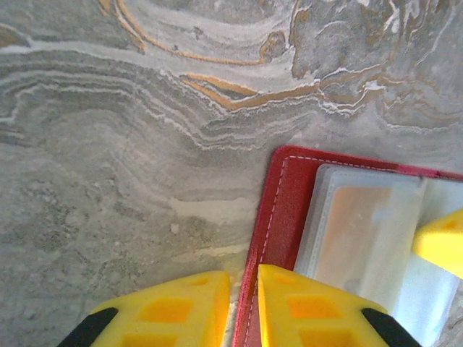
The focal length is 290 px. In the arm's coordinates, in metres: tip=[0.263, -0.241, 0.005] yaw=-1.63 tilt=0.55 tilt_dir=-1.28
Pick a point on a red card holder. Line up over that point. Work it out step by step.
Red card holder: pixel (278, 217)
Spot straight below the gripper: (238, 280)
Offset right in the picture ≈ 0.015 m
Offset up in the picture ≈ 0.020 m
Picture right, in the arm's axes = (cos(yaw), sin(yaw)) = (cos(-1.63), sin(-1.63)) = (-0.059, -0.998)
Picture up, in the arm's axes = (-sin(yaw), cos(yaw)) = (0.998, -0.059)
Move = offset right × picture right + offset up × picture up = 0.015 × (-0.059, -0.998) + 0.020 × (0.998, -0.059) = (0.019, -0.016) m
Goal = tip + move = (0.263, -0.241) + (0.019, -0.016) = (0.282, -0.257) m
Distance to move = √(0.019² + (-0.016)²) = 0.025 m
Lined up already (within 0.02 m)? 0.025 ≥ 0.02, so no
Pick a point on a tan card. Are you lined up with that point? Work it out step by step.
Tan card: pixel (354, 231)
Spot straight below the gripper: (238, 280)
Offset right in the picture ≈ 0.048 m
Offset up in the picture ≈ 0.009 m
Picture right, in the arm's axes = (cos(yaw), sin(yaw)) = (cos(-1.63), sin(-1.63)) = (-0.059, -0.998)
Picture up, in the arm's axes = (-sin(yaw), cos(yaw)) = (0.998, -0.059)
Move = offset right × picture right + offset up × picture up = 0.048 × (-0.059, -0.998) + 0.009 × (0.998, -0.059) = (0.006, -0.048) m
Goal = tip + move = (0.263, -0.241) + (0.006, -0.048) = (0.269, -0.289) m
Distance to move = √(0.006² + (-0.048)²) = 0.048 m
Lined up (within 0.02 m)? 0.048 ≥ 0.02, so no
